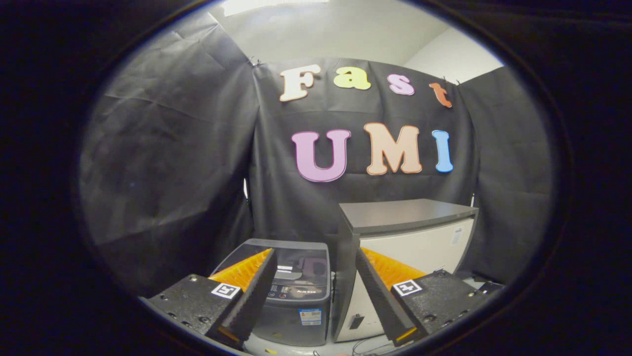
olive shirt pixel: no olive shirt visible
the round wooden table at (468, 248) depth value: no round wooden table in this image
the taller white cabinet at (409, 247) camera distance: 0.27 m
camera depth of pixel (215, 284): 0.06 m
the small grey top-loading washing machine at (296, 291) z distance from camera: 0.33 m
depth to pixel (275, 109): 0.66 m
